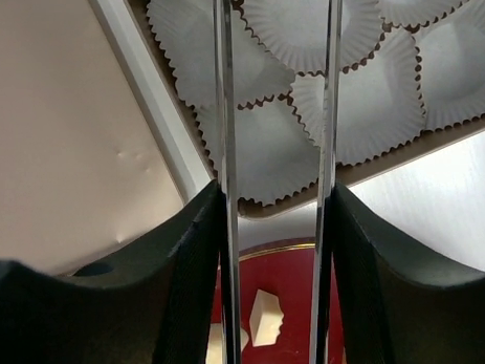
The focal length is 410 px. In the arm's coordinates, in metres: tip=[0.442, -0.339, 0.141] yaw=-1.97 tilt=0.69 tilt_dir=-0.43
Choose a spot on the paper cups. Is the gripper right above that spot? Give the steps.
Paper cups: at (311, 2)
Going straight down, the gripper lands at: (272, 136)
Offset right in the image ≈ 0.023 m
Offset up in the image ≈ 0.080 m
Image right, in the arm's axes = (cos(yaw), sin(yaw)) = (cos(-1.97), sin(-1.97)) = (-0.389, -0.921)
Image up, in the arm's axes = (-sin(yaw), cos(yaw)) = (0.921, -0.389)
Move = offset right × image right + offset up × image up = 0.023 × (-0.389, -0.921) + 0.080 × (0.921, -0.389) = (0.065, -0.052) m
Goal = tip + move = (0.442, -0.339) + (0.065, -0.052) = (0.507, -0.391) m
Length of the move = √(0.065² + (-0.052)²) = 0.083 m
Lined up (within 0.02 m)? 0.083 ≥ 0.02, so no
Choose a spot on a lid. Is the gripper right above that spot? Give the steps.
Lid: at (43, 117)
Going straight down, the gripper lands at: (272, 136)
Offset right in the image ≈ -0.146 m
Offset up in the image ≈ 0.010 m
Image right, in the arm's axes = (cos(yaw), sin(yaw)) = (cos(-1.97), sin(-1.97)) = (-0.389, -0.921)
Image up, in the arm's axes = (-sin(yaw), cos(yaw)) = (0.921, -0.389)
Move = offset right × image right + offset up × image up = -0.146 × (-0.389, -0.921) + 0.010 × (0.921, -0.389) = (0.066, 0.131) m
Goal = tip + move = (0.442, -0.339) + (0.066, 0.131) = (0.508, -0.208) m
Length of the move = √(0.066² + 0.131²) = 0.147 m
Lined up (within 0.02 m)? 0.147 ≥ 0.02, so no
